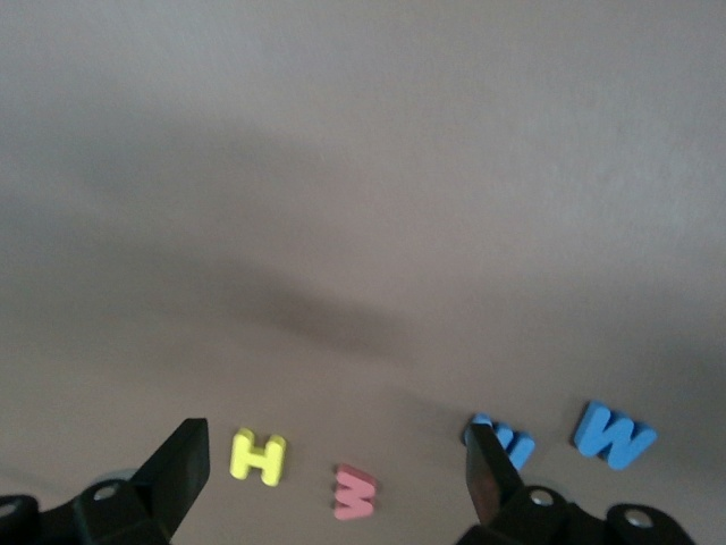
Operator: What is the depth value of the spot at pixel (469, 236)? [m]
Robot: The camera is 0.232 m from the spot at pixel (469, 236).
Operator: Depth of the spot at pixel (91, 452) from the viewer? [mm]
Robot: Its depth is about 285 mm.
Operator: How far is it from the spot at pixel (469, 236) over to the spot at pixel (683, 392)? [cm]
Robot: It's about 15.2 cm.
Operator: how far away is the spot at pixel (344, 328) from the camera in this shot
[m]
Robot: I'd say 0.250 m.
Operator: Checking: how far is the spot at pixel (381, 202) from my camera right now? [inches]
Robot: 9.1 in from the camera.
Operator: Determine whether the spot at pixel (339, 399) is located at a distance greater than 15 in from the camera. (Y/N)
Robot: N
